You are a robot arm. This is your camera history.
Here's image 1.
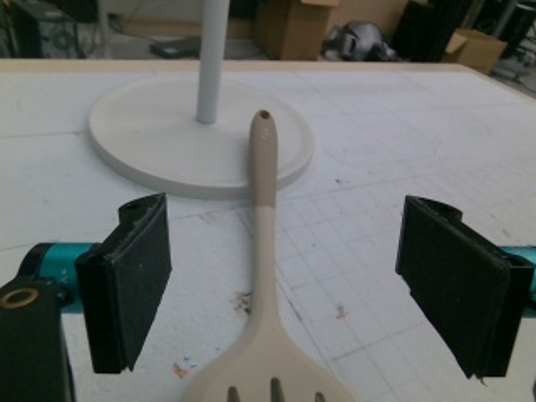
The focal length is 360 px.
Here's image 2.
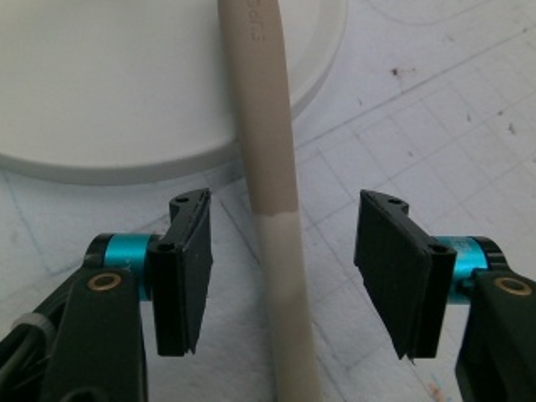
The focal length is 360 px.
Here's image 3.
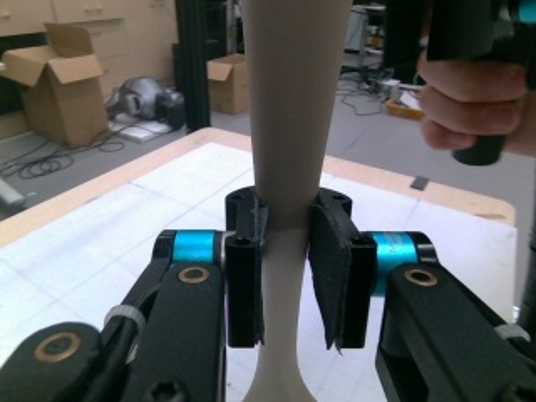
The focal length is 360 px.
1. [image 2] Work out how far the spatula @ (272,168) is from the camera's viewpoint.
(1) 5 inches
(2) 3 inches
1
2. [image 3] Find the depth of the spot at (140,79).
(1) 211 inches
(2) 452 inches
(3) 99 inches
3
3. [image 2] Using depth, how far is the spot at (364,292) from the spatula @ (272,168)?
2 inches
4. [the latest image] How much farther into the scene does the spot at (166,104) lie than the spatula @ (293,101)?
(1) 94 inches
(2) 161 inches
1
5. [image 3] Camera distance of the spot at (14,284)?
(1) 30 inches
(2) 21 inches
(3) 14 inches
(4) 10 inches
3
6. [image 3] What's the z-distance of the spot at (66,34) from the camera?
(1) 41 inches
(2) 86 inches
2
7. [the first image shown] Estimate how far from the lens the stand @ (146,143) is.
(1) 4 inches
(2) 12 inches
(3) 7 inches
2
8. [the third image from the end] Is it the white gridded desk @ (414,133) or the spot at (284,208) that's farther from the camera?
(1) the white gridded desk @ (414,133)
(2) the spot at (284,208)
1
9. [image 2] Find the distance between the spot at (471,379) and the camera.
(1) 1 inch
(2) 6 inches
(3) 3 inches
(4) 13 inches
3
